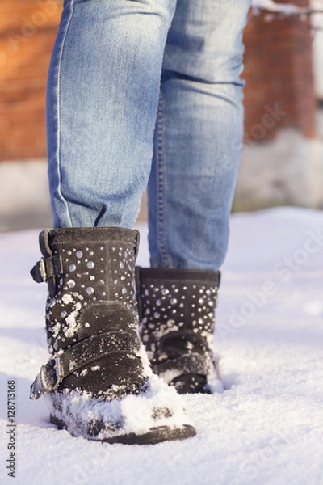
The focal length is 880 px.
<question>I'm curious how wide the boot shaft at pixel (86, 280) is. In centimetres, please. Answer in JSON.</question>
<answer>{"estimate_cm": 12.3}</answer>
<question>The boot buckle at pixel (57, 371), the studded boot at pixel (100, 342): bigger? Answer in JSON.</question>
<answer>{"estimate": "studded boot"}</answer>
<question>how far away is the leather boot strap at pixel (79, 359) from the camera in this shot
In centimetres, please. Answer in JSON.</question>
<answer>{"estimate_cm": 105.6}</answer>
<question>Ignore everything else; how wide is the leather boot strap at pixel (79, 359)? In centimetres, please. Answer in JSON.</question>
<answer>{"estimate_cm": 2.8}</answer>
